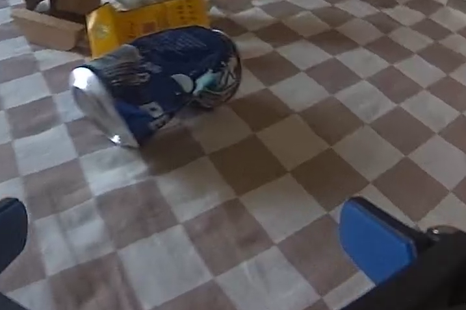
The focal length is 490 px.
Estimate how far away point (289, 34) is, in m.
0.440
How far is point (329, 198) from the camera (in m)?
0.266
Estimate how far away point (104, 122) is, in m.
0.305
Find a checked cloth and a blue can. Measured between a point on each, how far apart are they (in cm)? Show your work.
Checked cloth: pixel (308, 150), depth ≈ 30.3 cm
Blue can: pixel (160, 87), depth ≈ 28.8 cm
Gap across the image ≈ 10.2 cm
Depth gap = 30.3 - 28.8 = 1.5 cm
Straight-line distance = √(gap across the image² + depth gap²) = √(10.2² + 1.5²) = 10.3 cm
